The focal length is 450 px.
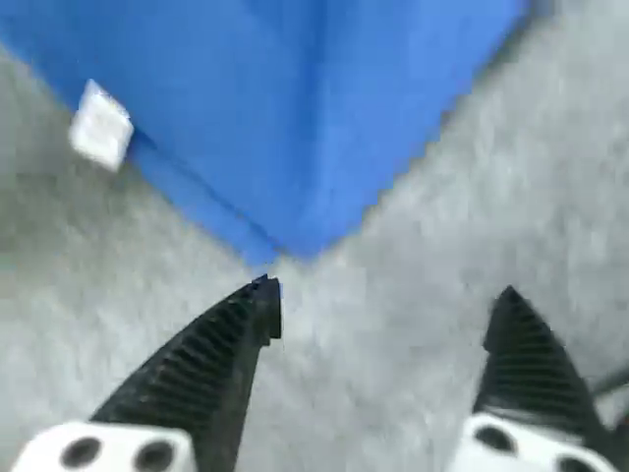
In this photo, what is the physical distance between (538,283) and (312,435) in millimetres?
121

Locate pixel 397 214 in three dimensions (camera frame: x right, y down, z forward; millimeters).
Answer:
(34, -6, 173)

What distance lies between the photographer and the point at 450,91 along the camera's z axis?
0.156 meters

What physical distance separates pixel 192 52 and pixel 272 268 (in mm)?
84

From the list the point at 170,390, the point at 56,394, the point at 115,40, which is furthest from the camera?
the point at 56,394

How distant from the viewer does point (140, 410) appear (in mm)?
82

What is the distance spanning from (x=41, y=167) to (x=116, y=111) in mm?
36

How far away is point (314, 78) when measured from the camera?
154 mm

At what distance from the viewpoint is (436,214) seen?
173 millimetres

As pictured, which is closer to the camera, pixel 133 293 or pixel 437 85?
pixel 437 85

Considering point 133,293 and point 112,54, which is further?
point 133,293

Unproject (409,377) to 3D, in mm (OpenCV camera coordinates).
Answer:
(45, 66, 200)

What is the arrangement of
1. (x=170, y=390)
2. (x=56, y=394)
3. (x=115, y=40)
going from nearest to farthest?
(x=170, y=390), (x=115, y=40), (x=56, y=394)

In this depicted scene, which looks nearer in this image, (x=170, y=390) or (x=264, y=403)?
(x=170, y=390)

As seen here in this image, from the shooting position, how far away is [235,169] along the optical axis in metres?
0.164

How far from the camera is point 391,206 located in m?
0.171

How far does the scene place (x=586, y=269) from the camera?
183 millimetres

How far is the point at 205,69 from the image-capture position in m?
0.152

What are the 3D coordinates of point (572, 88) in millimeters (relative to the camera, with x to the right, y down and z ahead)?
(93, -50, 158)

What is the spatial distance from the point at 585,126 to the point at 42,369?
9.38 inches

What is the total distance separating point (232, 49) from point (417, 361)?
147 millimetres

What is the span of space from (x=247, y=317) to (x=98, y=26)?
4.28 inches

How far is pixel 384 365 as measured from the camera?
0.648ft
